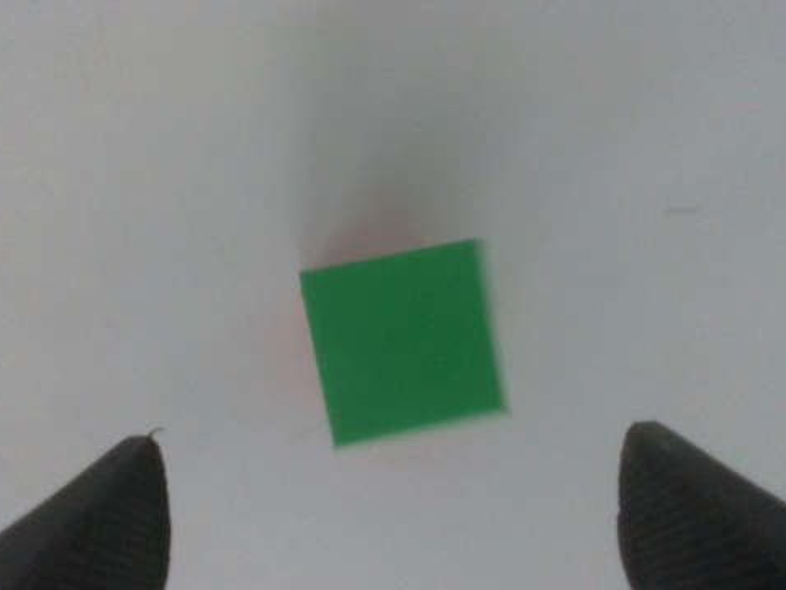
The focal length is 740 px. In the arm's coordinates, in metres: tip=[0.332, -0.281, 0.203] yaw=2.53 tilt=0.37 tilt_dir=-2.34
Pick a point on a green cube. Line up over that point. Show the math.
Green cube: at (398, 304)
Where the gripper would land: (371, 400)
Error right in the picture ≈ 0.007 m
Error up in the picture ≈ 0.026 m
Picture right, in the arm's axes = (cos(yaw), sin(yaw)) = (cos(2.53), sin(2.53)) = (-0.819, 0.574)
Picture up, in the arm's axes = (-sin(yaw), cos(yaw)) = (-0.574, -0.819)
Move = error right × picture right + error up × picture up = 0.007 × (-0.819, 0.574) + 0.026 × (-0.574, -0.819) = (-0.021, -0.017) m
New position = tip + move = (0.332, -0.281) + (-0.021, -0.017) = (0.311, -0.298) m
Distance to move = √((-0.021)² + (-0.017)²) = 0.027 m
Lined up to begin with (within 0.02 m)? 0.027 ≥ 0.02, so no
